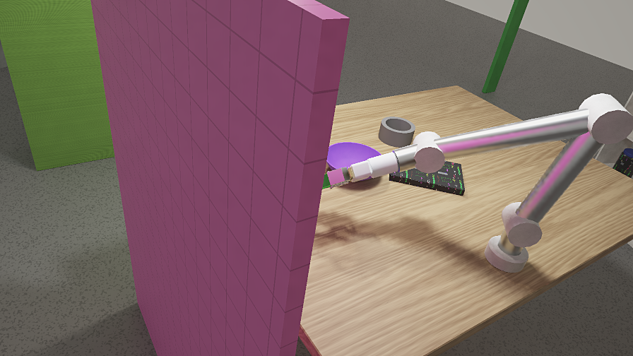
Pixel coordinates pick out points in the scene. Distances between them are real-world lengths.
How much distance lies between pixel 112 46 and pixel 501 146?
75.4cm

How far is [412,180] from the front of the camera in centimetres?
112.7

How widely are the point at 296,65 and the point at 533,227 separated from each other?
28.26 inches

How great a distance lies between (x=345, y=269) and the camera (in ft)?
2.831

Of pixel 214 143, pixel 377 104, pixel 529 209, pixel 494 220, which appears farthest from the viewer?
pixel 377 104

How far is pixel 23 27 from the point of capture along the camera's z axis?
1.672 m

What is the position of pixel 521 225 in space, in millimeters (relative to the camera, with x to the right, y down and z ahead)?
(391, 91, 850)

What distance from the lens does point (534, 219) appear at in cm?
84.9

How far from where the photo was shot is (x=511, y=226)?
86.2 cm

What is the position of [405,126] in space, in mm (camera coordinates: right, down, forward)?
(266, -156, 1335)

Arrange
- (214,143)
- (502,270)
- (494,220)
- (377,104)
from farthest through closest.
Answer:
(377,104) > (494,220) > (502,270) > (214,143)

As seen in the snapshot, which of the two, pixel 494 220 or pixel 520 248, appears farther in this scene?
pixel 494 220

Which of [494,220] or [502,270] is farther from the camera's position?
[494,220]

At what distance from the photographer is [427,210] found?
1.054m

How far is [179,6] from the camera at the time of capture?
0.468 metres

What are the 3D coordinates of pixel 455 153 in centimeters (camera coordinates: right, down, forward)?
(27.3, -4.8, 87.4)

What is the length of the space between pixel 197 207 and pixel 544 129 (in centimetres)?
60.1

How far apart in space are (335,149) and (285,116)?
2.798 feet

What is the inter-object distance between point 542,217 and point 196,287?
0.644 m

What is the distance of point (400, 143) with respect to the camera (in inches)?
50.46

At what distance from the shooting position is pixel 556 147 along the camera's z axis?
141.9 centimetres

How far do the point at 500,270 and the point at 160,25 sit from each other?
776mm
